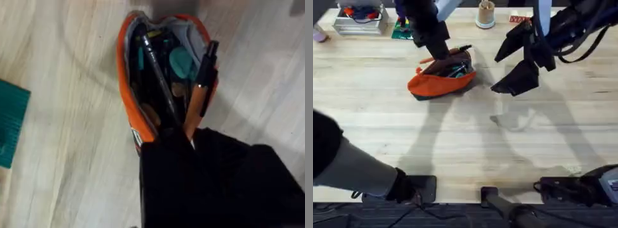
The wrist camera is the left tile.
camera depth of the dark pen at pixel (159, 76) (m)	0.307
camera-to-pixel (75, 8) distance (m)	0.315
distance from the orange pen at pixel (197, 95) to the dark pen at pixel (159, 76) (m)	0.116
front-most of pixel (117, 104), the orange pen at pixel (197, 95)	orange pen at pixel (197, 95)
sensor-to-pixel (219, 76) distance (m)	0.352
